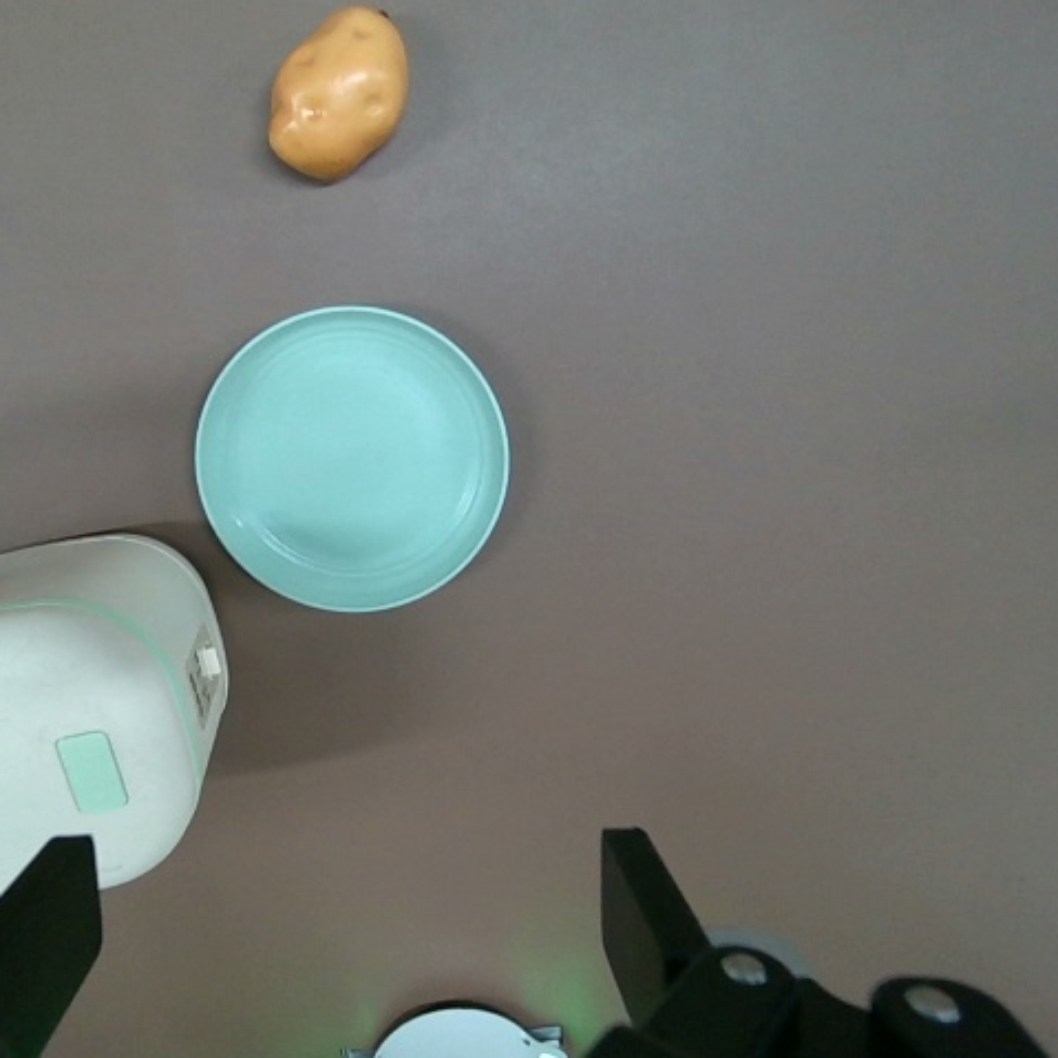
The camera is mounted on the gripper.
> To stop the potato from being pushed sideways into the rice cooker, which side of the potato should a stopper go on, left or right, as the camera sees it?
Left.
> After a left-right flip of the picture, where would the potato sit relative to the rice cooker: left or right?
Left.
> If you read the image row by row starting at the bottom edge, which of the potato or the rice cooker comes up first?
The rice cooker.
